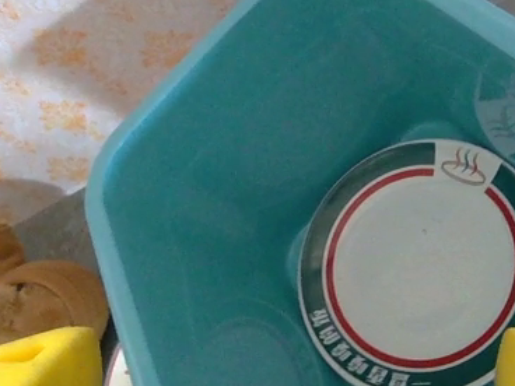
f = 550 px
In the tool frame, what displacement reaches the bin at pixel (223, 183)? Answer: It's 5.3 centimetres left, 11.9 centimetres down and 26.9 centimetres forward.
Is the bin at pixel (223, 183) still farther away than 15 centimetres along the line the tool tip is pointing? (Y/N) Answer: Y
